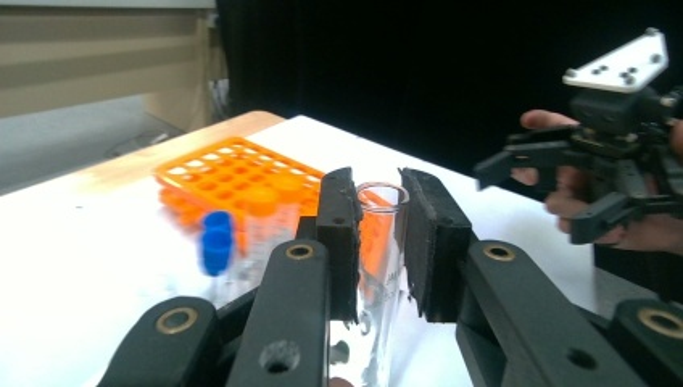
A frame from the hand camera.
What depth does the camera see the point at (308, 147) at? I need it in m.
I'd estimate 0.55 m.
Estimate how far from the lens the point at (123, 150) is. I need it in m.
Its depth is about 1.73 m.
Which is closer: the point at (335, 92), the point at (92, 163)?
Going with the point at (335, 92).
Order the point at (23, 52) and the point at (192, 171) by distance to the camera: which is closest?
The point at (192, 171) sits closer.
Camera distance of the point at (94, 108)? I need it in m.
Around 2.05 m.
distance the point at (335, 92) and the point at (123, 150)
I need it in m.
The distance is about 1.14 m.
